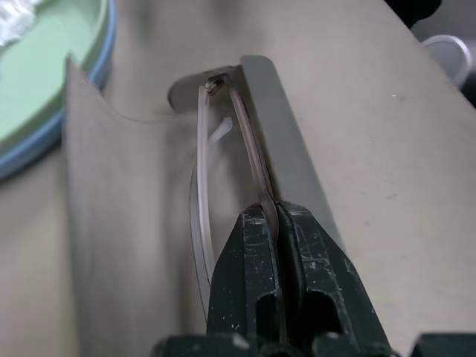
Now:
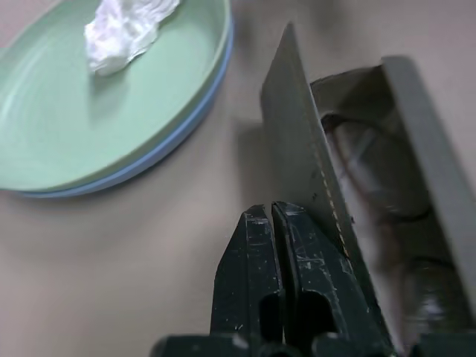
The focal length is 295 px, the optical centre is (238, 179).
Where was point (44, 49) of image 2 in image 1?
out of view
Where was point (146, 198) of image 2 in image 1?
[25, 193]
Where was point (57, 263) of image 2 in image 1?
out of view
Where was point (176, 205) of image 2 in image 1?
[59, 199]
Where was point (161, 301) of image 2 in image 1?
[37, 300]
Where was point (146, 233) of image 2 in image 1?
[25, 230]
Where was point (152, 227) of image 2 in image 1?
[31, 223]
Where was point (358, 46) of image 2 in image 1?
[249, 38]
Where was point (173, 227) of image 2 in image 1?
[54, 222]
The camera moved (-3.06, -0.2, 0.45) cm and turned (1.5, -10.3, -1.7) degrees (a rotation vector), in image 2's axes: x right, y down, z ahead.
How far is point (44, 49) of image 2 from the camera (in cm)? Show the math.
Match in image 1: out of view, so can't triangulate
Depth by eye ≈ 23.8 cm
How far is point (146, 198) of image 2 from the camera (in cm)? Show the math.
Match in image 1: (25, 193)
Lens distortion: small
Without the rotation = (25, 193) rotated by (-1.5, 10.3, 1.7) degrees = (97, 194)
Parallax in x = 97 − 146 = -49 px
Pixels from centre = 97 − 238 = -141 px
Depth = (focal length × move right − pixels from centre × move ahead) ÷ parallax = (295 × (-3.06) − (-141) × 0.45) ÷ (-49) = (-902.7 − (-63.45)) ÷ (-49) = -839.25 ÷ (-49) = 17.1 cm
